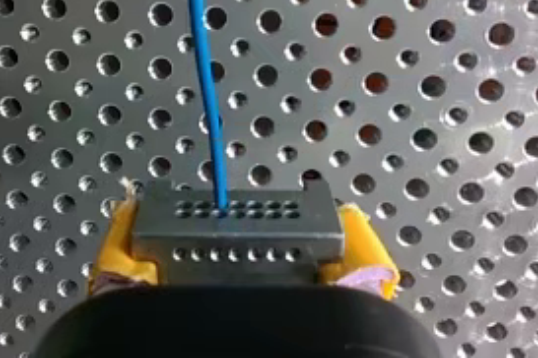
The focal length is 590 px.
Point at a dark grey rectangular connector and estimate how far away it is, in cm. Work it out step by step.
Pixel: (265, 240)
Endpoints: (132, 234), (341, 232)
Apparent size = √((341 - 132)² + (234 - 232)²) = 209 px
Physical size ≈ 4.1 cm
Distance = focal length × physical size / apparent size = 590 × 4.1 / 209 = 11.6 cm
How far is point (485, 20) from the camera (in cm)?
20.7
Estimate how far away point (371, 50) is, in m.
0.214
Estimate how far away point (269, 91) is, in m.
0.222
